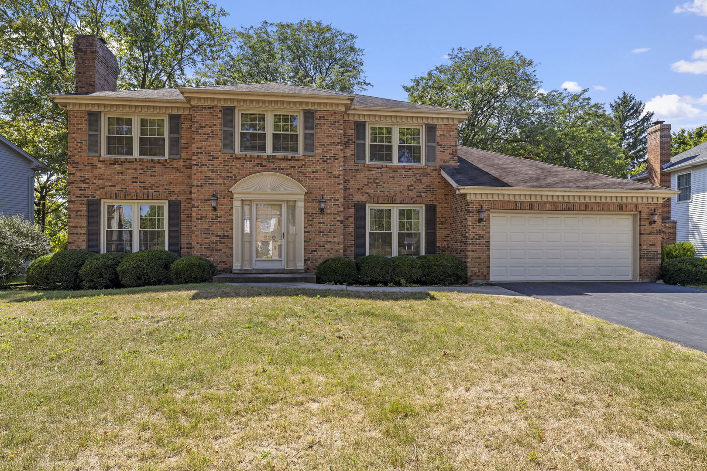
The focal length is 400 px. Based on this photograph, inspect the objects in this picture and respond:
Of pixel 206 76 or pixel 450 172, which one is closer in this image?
pixel 450 172

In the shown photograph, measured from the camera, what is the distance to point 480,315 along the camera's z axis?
727 cm

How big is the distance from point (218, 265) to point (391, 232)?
17.9 feet

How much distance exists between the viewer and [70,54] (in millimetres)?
20969

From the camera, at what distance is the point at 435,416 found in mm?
3752

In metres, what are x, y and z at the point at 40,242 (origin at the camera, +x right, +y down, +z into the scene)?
(-9.93, 0.21, 12.73)

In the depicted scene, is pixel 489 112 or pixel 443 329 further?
pixel 489 112

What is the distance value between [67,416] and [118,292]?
628cm

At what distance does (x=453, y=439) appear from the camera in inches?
133

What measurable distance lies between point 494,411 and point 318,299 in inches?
190

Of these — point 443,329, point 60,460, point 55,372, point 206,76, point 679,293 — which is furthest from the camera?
point 206,76

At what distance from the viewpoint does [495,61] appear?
25625 mm

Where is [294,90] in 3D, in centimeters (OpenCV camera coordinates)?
(-185, -457, 1265)

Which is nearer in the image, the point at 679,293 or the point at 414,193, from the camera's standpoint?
the point at 679,293

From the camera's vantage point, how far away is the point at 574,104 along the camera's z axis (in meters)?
25.5

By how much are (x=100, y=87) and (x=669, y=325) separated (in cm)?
1685

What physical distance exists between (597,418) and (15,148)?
892 inches

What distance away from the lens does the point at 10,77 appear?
20391mm

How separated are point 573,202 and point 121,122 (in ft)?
46.3

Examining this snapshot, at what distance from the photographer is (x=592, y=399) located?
13.4 feet

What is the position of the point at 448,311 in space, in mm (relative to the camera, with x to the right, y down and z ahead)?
(1784, 1431, 7547)

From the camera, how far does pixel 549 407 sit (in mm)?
3955

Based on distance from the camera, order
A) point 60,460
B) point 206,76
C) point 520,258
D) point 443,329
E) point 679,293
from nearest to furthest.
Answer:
1. point 60,460
2. point 443,329
3. point 679,293
4. point 520,258
5. point 206,76
